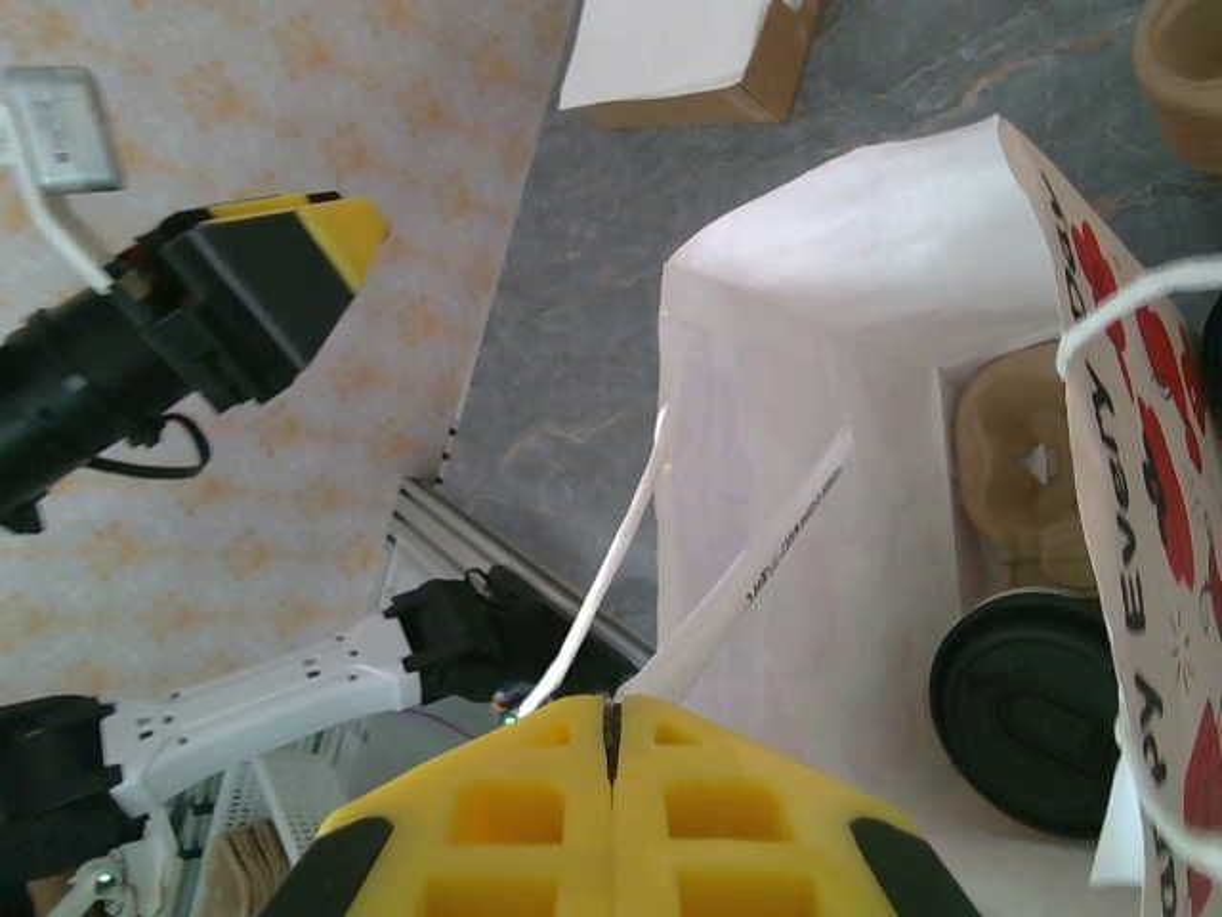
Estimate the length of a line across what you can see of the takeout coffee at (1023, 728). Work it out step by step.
Actual size ≈ 8.6 cm
Endpoints: (1019, 591), (1026, 824)
Apparent size = √((1026 − 1019)² + (824 − 591)²) = 233 px
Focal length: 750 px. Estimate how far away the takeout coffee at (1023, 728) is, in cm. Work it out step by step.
Distance = focal length × actual size / apparent size = 750 × 8.6 / 233 = 27.7 cm
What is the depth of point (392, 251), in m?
0.791
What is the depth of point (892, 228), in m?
0.231
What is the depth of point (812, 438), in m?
0.308
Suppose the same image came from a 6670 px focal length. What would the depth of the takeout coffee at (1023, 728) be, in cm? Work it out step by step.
Distance = focal length × actual size / apparent size = 6670 × 8.6 / 233 = 246.2 cm
